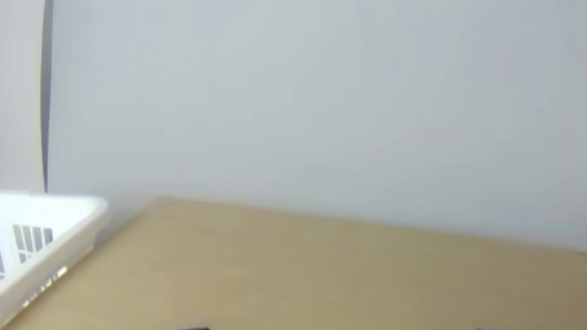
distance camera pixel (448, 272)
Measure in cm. 43.1 cm
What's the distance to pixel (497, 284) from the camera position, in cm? 41.1 cm
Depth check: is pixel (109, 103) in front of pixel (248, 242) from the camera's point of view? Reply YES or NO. NO
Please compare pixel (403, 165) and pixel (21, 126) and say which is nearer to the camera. pixel (403, 165)
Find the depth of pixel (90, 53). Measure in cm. 79.9 cm
